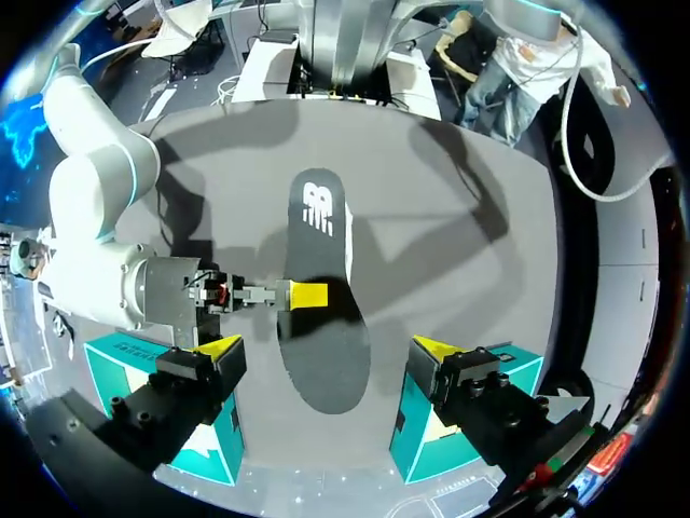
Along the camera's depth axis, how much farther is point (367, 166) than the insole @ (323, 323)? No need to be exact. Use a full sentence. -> The additional distance from the camera to point (367, 166), beyond the insole @ (323, 323), is 10 in.
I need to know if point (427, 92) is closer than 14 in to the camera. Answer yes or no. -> no
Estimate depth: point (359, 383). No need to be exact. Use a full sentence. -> The camera depth at point (359, 383) is 8 in.
